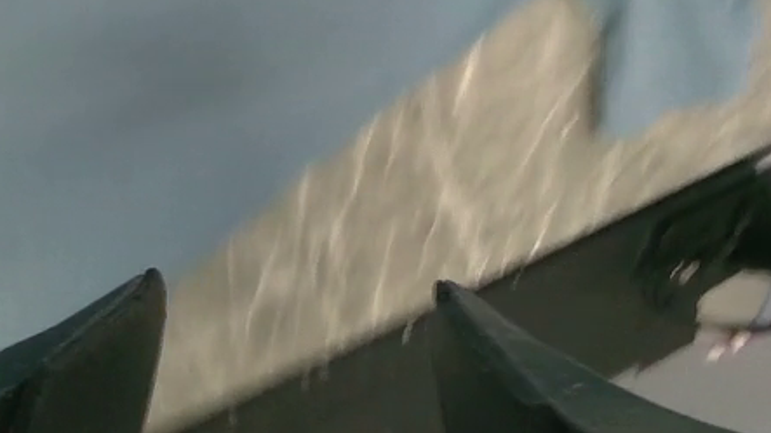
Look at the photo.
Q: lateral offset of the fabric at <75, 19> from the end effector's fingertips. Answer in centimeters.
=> left 8.8 cm
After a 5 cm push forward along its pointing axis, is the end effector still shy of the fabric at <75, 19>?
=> yes
